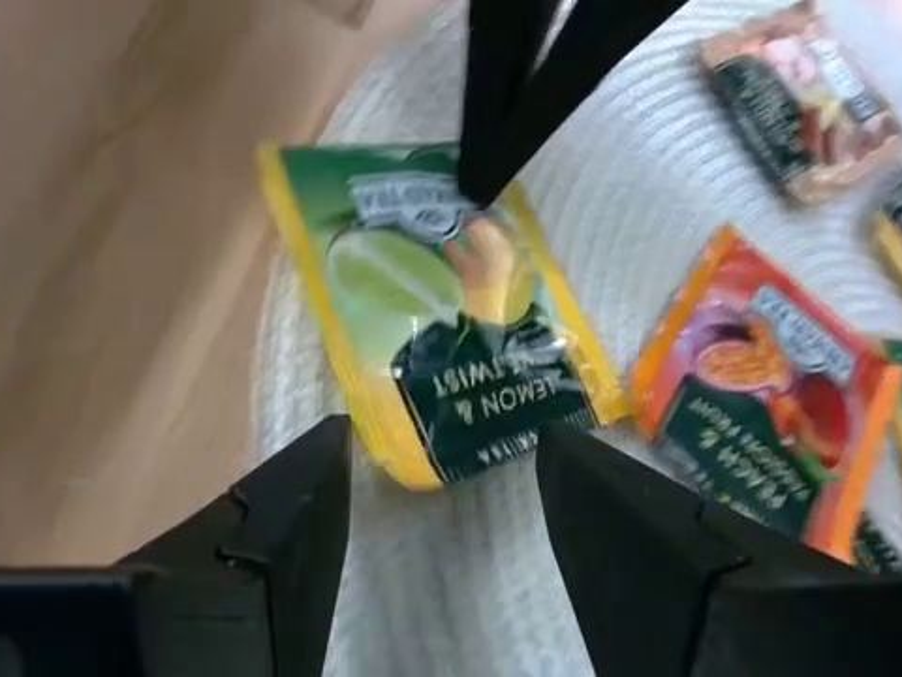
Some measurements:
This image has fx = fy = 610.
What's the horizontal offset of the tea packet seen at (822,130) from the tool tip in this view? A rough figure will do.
About 13 cm right.
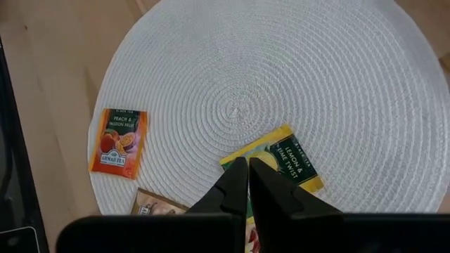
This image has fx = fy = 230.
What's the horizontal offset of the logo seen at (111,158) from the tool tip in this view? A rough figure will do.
About 14 cm left.
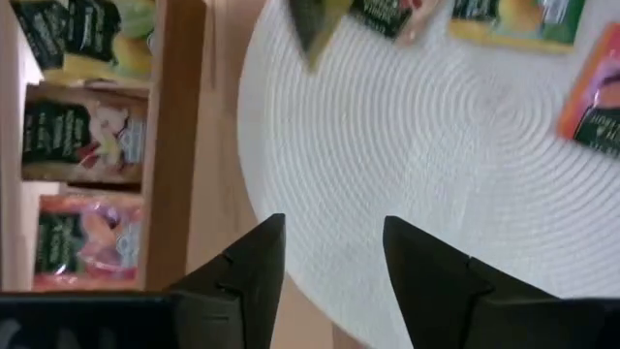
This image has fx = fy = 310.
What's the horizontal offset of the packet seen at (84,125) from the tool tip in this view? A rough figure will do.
About 17 cm left.
